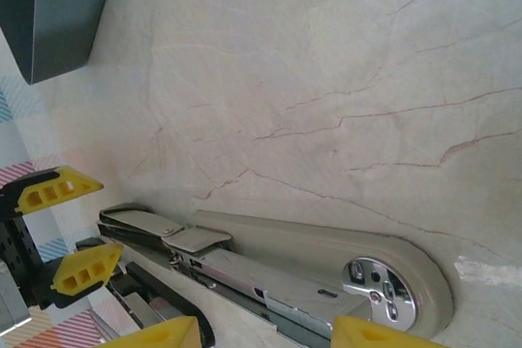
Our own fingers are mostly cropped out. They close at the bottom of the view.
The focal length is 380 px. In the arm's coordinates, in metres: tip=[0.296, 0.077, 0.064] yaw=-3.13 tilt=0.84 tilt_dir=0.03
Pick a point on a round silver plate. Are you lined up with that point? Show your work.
Round silver plate: pixel (370, 278)
Going straight down, the gripper lands at: (382, 252)
Gap right in the picture: about -0.001 m
Gap up in the picture: about -0.010 m
Picture right, in the arm's axes = (cos(yaw), sin(yaw)) = (cos(-3.13), sin(-3.13)) = (-1.000, -0.012)
Picture up, in the arm's axes = (-sin(yaw), cos(yaw)) = (0.012, -1.000)
Move = gap right * picture right + gap up * picture up = -0.001 * (-1.000, -0.012) + (-0.010) * (0.012, -1.000) = (0.001, 0.010) m
New position = tip + move = (0.296, 0.077) + (0.001, 0.010) = (0.297, 0.087) m
Length of the move = sqrt(0.001^2 + 0.010^2) = 0.010 m
Lined up (within 0.02 m)? 0.010 < 0.02, so yes
